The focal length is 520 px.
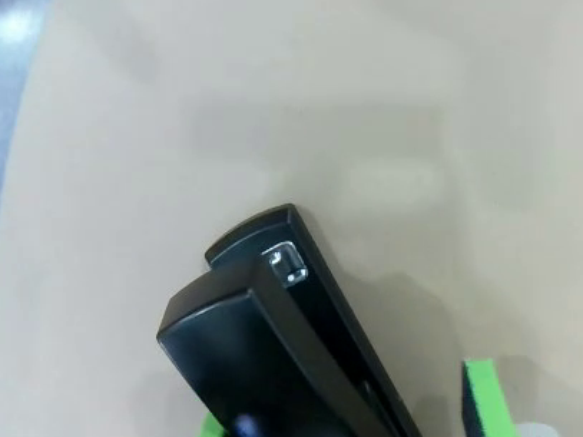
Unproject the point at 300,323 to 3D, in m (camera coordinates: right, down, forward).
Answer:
(0.002, 0.024, 0.120)

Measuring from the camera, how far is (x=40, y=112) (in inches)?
6.81

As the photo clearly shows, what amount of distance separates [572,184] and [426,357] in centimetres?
7.3

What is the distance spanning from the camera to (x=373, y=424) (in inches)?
4.97

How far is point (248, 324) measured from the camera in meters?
0.106

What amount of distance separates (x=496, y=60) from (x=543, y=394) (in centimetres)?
11.0

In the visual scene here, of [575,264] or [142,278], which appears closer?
[575,264]

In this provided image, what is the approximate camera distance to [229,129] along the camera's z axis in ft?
0.530

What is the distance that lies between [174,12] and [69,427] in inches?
6.56

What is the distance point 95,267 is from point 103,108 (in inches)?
2.21

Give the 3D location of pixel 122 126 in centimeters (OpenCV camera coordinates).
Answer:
(-5.7, -3.1, 16.8)

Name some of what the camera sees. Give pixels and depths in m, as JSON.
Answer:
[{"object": "small black stapler", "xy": [301, 397], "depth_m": 0.111}]

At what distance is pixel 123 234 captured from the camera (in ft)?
0.569

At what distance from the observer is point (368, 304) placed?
6.35 inches

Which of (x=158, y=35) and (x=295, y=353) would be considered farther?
(x=158, y=35)

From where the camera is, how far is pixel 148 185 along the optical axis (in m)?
0.169

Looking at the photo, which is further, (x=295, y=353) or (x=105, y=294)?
(x=105, y=294)

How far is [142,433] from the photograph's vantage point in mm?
185
